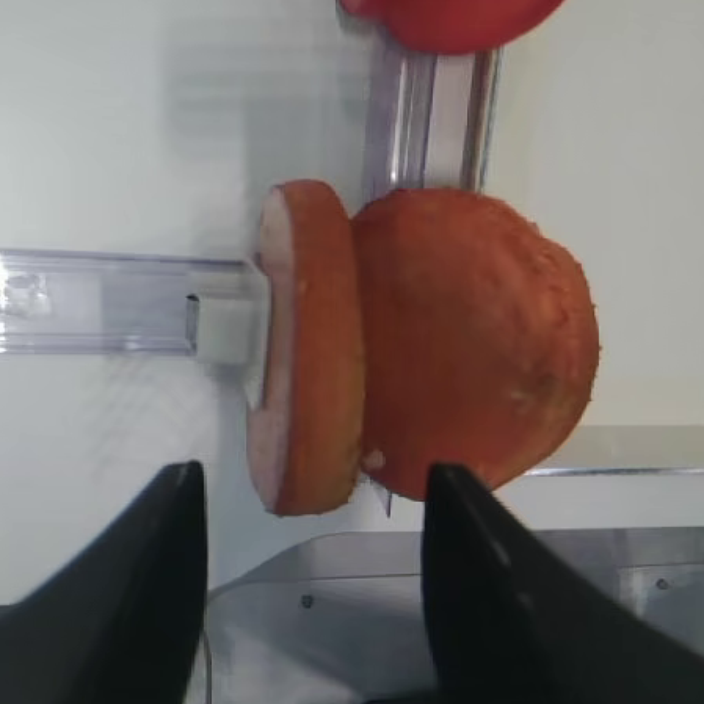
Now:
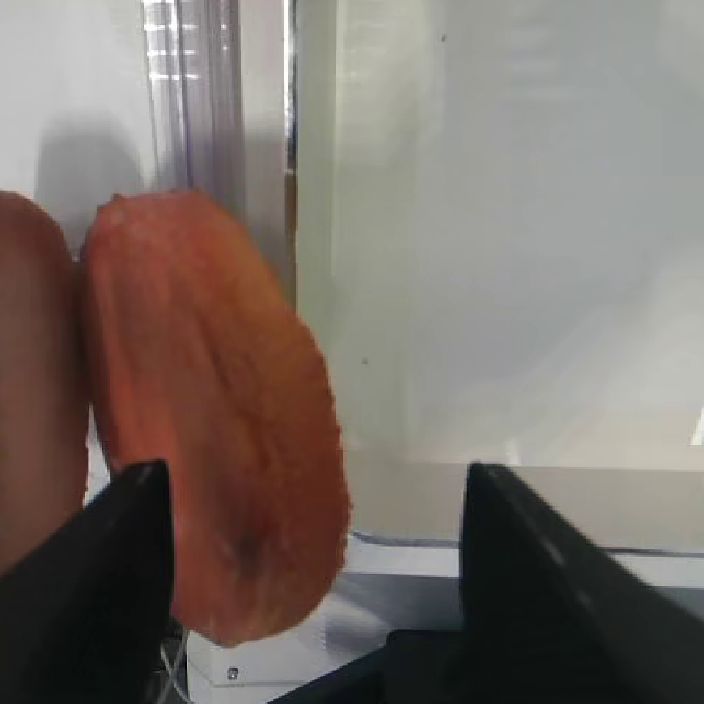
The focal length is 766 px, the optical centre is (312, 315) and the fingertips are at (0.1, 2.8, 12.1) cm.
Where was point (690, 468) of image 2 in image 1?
out of view
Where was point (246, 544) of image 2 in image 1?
[546, 376]
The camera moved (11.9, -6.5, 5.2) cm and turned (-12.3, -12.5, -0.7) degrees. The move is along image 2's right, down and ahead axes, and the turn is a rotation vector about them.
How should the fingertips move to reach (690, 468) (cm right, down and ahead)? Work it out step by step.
Match in image 1: out of view, so can't triangulate
Depth by eye ~ 21.7 cm
Right of the camera = (x - centre x) * depth / focal length = (690 - 312) * 21.7 / 766 = 10.7 cm
Down from the camera = (y - centre y) * depth / focal length = (468 - 315) * 21.7 / 766 = 4.3 cm
Offset = (right, down, depth) - fingertips = (10.7, 4.3, 21.7) - (0.1, 2.8, 12.1) = (10.6, 1.5, 9.6) cm
Between the fingers? no
